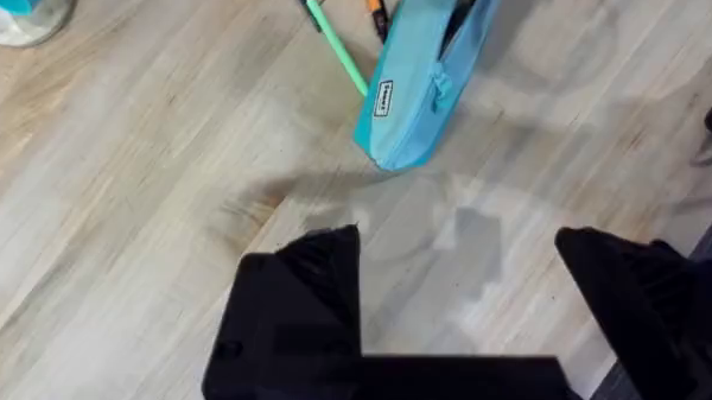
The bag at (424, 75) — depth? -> approx. 13.7 in
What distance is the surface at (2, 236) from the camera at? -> approx. 16.4 in
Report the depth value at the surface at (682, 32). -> approx. 17.4 in
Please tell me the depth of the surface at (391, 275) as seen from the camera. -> approx. 16.7 in
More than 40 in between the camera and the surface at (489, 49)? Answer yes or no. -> no
